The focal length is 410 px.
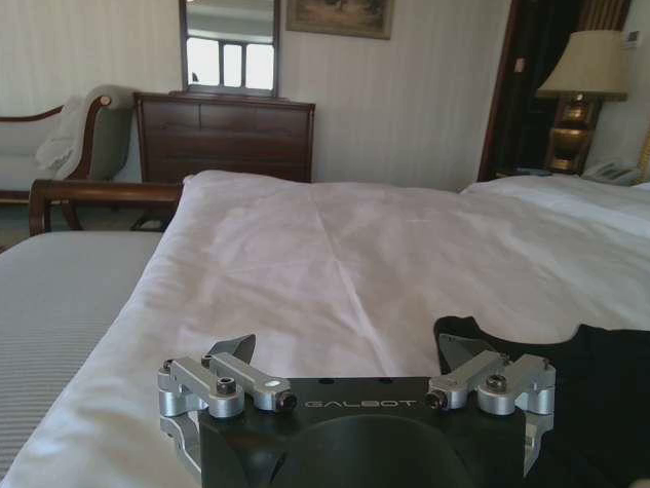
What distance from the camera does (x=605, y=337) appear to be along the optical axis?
0.469m

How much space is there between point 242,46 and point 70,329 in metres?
2.713

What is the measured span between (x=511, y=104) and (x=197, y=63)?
2445mm

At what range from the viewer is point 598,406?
0.367m

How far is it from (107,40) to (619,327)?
3.346m

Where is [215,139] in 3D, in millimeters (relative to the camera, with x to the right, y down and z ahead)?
(-729, -693, 2688)

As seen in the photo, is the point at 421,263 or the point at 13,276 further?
the point at 13,276

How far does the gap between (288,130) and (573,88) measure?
167.1cm

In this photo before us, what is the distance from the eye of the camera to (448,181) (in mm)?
3555

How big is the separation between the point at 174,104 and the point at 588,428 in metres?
2.749

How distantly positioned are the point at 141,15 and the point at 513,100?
2.846 meters

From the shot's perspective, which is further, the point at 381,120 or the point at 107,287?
the point at 381,120

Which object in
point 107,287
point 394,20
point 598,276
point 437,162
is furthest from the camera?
point 437,162

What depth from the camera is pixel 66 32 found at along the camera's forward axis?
9.064ft

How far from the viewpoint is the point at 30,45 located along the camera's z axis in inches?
108.48

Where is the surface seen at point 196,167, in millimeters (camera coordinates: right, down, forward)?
(-864, -510, 2725)

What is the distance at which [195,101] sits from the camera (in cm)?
260.0

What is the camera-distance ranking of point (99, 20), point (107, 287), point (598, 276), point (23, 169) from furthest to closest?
point (99, 20), point (23, 169), point (107, 287), point (598, 276)

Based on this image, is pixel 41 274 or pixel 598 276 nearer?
pixel 598 276

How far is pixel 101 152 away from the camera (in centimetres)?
249.2

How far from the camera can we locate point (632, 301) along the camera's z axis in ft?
1.975

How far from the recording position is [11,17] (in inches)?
105.96

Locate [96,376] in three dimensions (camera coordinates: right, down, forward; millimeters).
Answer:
(-212, 123, 370)
